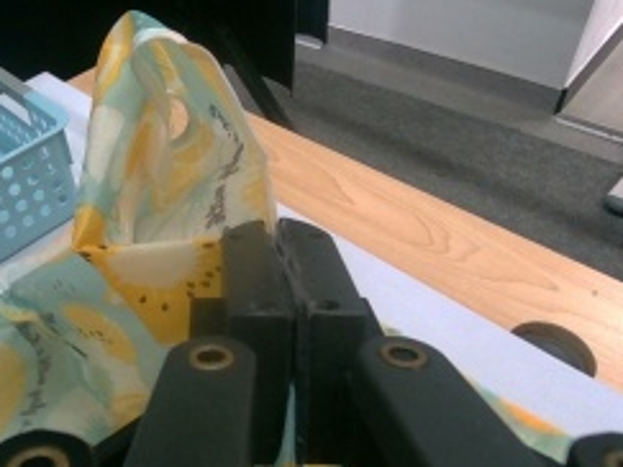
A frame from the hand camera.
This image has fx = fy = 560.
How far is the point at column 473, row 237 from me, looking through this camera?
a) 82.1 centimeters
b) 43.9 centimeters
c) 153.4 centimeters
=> b
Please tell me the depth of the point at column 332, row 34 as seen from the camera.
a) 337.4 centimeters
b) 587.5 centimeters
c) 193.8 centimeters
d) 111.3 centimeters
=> c
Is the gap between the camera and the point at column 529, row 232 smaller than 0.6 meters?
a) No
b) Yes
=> a
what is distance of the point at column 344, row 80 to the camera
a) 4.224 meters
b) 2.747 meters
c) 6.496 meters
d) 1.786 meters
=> d
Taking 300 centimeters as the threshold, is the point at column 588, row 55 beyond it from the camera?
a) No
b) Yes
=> a
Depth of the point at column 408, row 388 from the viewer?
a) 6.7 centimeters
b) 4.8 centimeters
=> a
